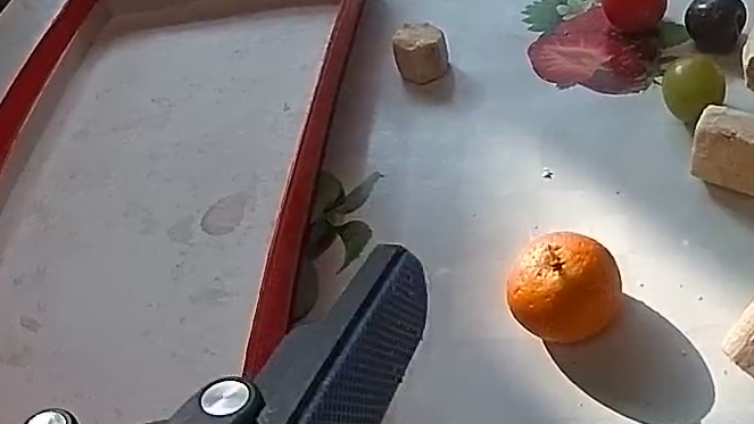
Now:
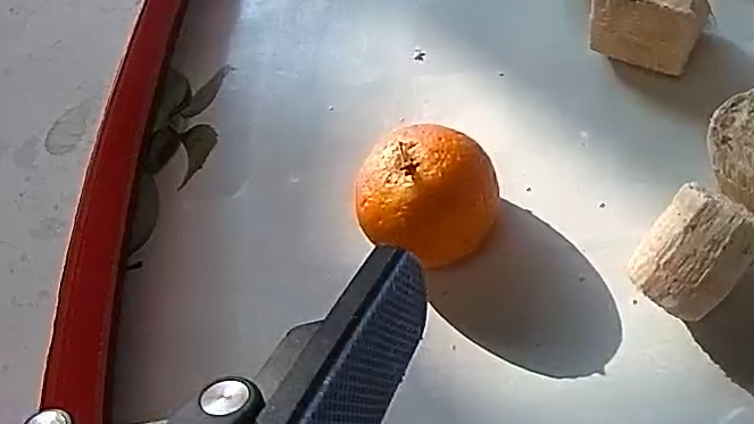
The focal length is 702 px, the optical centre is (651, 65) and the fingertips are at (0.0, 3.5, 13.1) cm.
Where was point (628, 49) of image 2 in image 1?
[722, 175]
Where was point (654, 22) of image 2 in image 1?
[744, 155]
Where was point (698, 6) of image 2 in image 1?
out of view
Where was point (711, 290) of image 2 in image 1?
out of view
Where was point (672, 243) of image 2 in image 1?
out of view
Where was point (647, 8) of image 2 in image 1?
[739, 144]
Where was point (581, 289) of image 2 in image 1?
[684, 362]
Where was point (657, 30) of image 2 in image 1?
[746, 161]
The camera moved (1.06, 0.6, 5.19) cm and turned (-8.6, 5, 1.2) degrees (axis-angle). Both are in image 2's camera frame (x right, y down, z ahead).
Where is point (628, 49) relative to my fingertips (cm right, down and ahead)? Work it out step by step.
Same point in image 1: (722, 175)
Lens distortion: small
With the camera's turn undone = (722, 175) rotated by (8.6, -5, -1.2) degrees = (661, 68)
Disparity in x = 661 − 628 = 33 px
Pixels from centre = 661 − 651 = 10 px
Depth = (focal length × move right − pixels from centre × move ahead) / disparity = (702 × 1.06 − 10 × 5.19) / 33 = (744.12 − 51.9) / 33 = 692.22 / 33 = 21.0 cm
Right of the camera = (x − centre x) × depth / focal length = (628 − 651) × 21.0 / 702 = -0.7 cm
Down from the camera = (y − centre y) × depth / focal length = (49 − 65) × 21.0 / 702 = -0.5 cm
From the fingertips = (right, down, depth) − fingertips = (-0.7, -0.5, 21.0) − (0.0, 3.5, 13.1) = (-0.7, -4.0, 7.9) cm
Between the fingers? no
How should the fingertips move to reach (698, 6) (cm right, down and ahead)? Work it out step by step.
Same point in image 1: out of view, so can't triangulate
Estimated depth ≈ 19.6 cm
Right of the camera = (x − centre x) × depth / focal length = (698 − 651) × 19.6 / 702 = 1.3 cm
Down from the camera = (y − centre y) × depth / focal length = (6 − 65) × 19.6 / 702 = -1.6 cm
From the fingertips = (right, down, depth) − fingertips = (1.3, -1.6, 19.6) − (0.0, 3.5, 13.1) = (1.3, -5.1, 6.5) cm
Between the fingers? no
